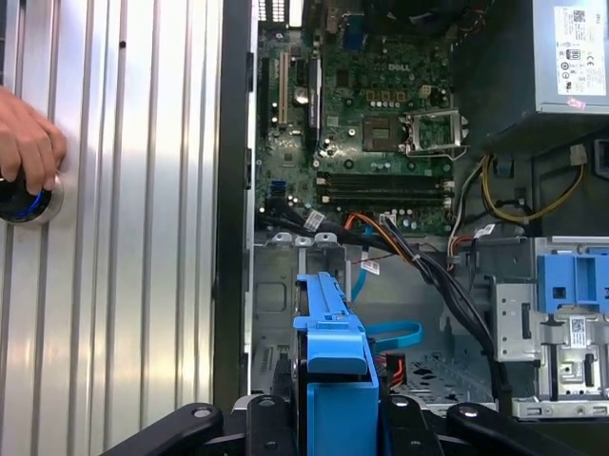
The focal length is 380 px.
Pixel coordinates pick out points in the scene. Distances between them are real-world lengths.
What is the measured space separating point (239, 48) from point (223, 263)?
0.534 ft

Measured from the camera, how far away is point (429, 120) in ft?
1.487

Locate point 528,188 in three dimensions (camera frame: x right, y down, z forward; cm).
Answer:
(28.1, -5.6, 46.5)

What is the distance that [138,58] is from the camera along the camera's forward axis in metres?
0.460

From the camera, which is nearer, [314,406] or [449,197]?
[314,406]

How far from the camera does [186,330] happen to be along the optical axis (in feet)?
1.436

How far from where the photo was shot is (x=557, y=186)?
0.423 m

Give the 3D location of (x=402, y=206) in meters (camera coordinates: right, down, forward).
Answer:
(0.117, -0.031, 0.440)

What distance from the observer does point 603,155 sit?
0.317m

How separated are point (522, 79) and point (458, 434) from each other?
1.088 ft

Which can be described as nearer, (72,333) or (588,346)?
(588,346)

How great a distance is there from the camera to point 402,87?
17.86 inches

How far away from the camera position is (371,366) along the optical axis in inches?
4.71

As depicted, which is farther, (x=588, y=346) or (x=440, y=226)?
(x=440, y=226)

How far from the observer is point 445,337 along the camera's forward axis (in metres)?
0.453

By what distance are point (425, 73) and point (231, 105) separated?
286 millimetres

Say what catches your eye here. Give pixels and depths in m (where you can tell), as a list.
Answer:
- disk [333, 365]: 0.113 m
- blue cable [404, 339]

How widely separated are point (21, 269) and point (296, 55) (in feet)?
1.336
